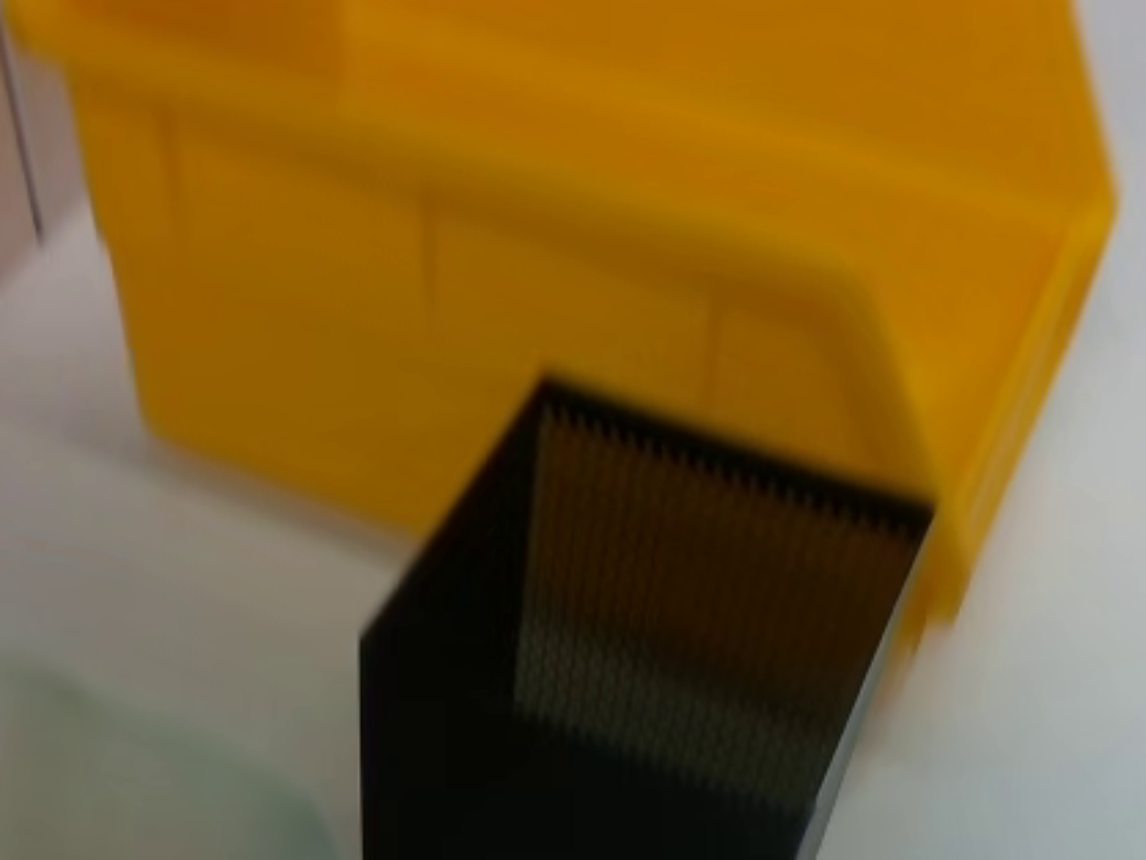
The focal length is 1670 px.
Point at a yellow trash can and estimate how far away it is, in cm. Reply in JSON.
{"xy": [625, 155], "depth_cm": 44.6}
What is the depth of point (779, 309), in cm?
31.0
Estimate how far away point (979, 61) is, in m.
0.392
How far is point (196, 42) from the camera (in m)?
0.399
